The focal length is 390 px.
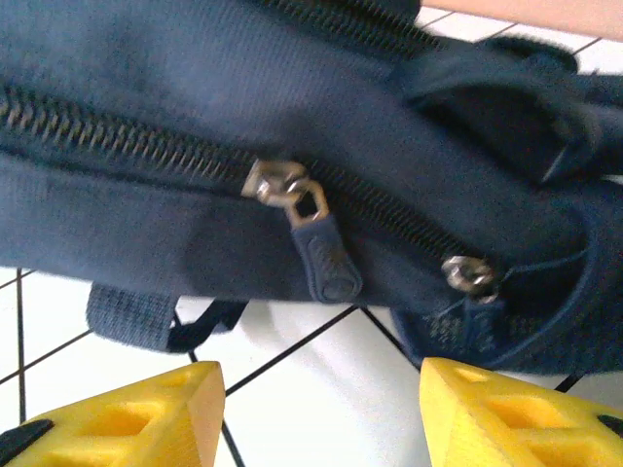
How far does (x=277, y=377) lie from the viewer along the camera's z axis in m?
0.212

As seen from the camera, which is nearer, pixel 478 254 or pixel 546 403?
pixel 546 403

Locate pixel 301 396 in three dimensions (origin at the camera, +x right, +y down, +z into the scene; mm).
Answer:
(-5, 84, 202)

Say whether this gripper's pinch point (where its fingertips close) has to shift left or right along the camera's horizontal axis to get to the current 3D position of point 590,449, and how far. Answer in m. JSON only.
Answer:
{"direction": "right", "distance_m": 0.040}

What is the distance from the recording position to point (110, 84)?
7.0cm

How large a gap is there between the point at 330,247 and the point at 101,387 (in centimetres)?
20.8

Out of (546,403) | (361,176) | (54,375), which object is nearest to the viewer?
(546,403)

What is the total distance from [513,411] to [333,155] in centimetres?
6.2

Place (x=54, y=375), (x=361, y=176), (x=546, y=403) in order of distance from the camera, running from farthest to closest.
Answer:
(x=54, y=375), (x=361, y=176), (x=546, y=403)

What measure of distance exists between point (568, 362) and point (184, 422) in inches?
4.35

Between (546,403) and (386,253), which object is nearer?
(546,403)

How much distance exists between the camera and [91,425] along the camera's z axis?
64 millimetres

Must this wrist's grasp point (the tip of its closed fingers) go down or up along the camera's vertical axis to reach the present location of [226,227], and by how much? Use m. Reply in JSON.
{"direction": "up", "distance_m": 0.037}

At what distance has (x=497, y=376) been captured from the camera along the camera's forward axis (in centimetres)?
7.8

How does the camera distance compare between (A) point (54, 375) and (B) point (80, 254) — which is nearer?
(B) point (80, 254)

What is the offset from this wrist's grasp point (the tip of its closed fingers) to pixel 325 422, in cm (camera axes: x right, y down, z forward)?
(0.5, 5.8, 9.7)

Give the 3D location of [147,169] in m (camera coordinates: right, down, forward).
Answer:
(-0.033, -0.013, 0.076)

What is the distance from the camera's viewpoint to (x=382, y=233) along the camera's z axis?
0.098 meters

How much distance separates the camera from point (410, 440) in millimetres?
177

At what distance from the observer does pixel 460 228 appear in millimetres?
100

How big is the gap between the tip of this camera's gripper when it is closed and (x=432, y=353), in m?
0.050

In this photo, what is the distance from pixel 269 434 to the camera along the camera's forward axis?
19.1 cm

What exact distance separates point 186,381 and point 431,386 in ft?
0.172

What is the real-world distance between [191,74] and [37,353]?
26.7 cm

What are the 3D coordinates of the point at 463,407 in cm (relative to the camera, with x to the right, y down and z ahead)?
(2.7, 3.0, 6.7)

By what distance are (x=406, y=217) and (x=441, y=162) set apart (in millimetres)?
16

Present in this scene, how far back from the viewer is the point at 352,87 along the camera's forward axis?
3.21 inches
